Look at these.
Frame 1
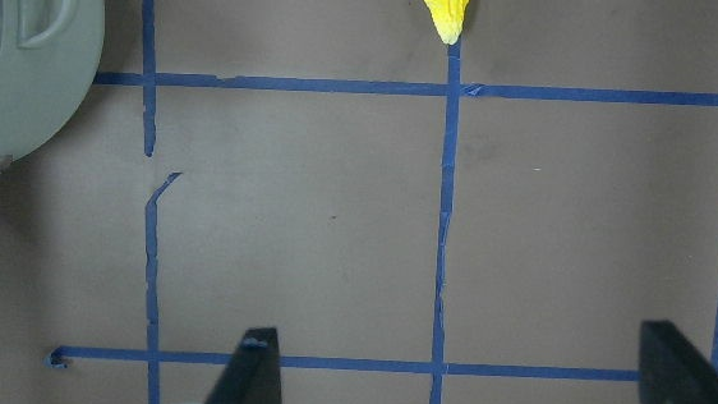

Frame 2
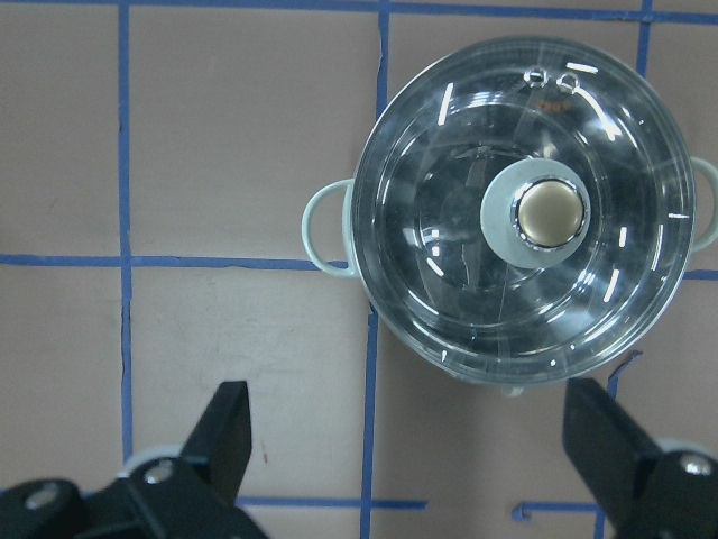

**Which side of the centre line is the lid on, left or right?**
right

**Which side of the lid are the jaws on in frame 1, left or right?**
right

